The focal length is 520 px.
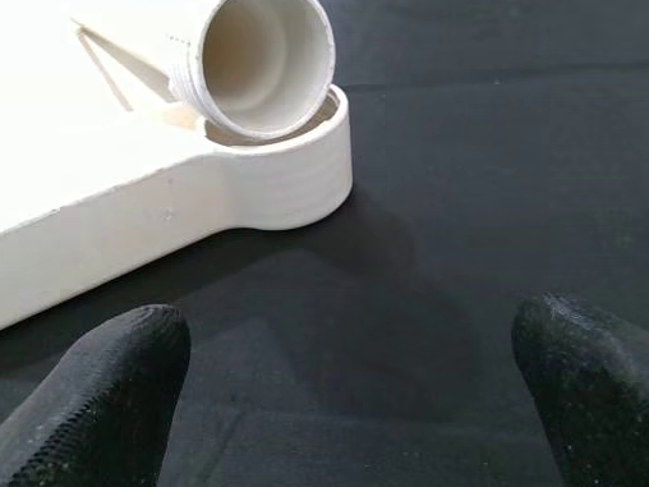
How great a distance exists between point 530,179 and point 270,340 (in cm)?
14.3

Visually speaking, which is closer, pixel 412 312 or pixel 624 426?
pixel 624 426

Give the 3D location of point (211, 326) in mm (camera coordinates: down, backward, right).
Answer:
(34, -204, -46)

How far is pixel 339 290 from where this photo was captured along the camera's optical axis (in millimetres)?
210

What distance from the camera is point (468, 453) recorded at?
0.154m

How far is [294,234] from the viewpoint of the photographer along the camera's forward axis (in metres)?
0.238

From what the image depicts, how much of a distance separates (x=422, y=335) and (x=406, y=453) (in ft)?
0.147

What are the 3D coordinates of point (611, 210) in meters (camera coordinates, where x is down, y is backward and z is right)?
(-0.014, -0.223, 0.122)

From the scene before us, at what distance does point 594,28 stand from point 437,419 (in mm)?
307

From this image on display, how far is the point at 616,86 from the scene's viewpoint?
293mm

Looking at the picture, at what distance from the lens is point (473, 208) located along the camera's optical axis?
23.3cm

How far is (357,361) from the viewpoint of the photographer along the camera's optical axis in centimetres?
18.4

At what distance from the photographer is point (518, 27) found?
368 millimetres

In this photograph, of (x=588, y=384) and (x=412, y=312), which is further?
(x=412, y=312)

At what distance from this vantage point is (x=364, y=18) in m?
0.422

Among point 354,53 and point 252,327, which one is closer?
point 252,327

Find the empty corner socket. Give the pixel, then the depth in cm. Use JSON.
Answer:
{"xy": [307, 154], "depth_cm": 20.9}

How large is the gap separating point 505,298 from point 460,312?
18 mm
